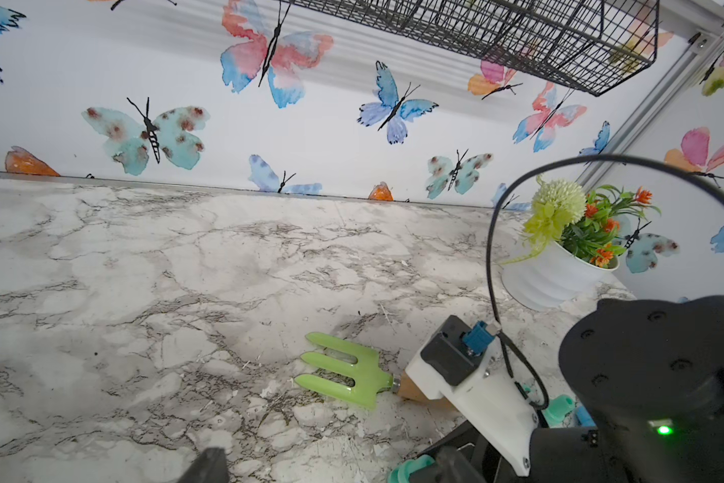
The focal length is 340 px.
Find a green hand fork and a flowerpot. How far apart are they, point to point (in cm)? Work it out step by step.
Green hand fork: at (374, 381), depth ≈ 37.5 cm
Flowerpot: at (546, 279), depth ≈ 49.9 cm
Difference across the image ≈ 28.7 cm
Depth difference = 49.9 - 37.5 = 12.4 cm
Straight-line distance = √(difference across the image² + depth difference²) = √(28.7² + 12.4²) = 31.3 cm
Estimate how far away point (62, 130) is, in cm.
43.2
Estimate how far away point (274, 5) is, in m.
0.414
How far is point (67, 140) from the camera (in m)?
0.441
